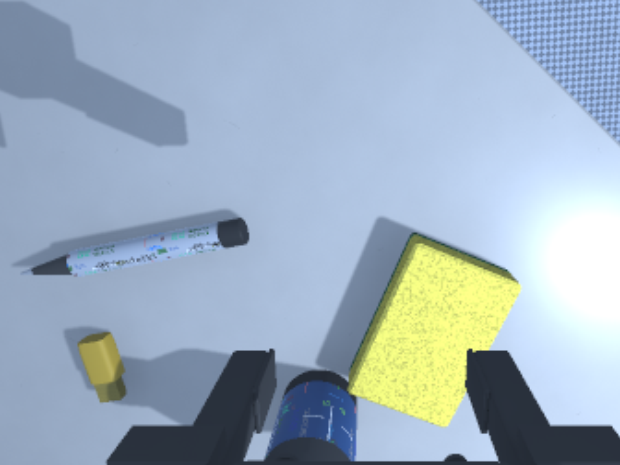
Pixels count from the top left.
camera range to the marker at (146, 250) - 0.309 meters
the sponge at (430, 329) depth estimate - 0.287 meters
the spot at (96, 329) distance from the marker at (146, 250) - 0.081 meters
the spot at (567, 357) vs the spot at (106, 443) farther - the spot at (106, 443)
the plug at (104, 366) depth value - 0.335 meters
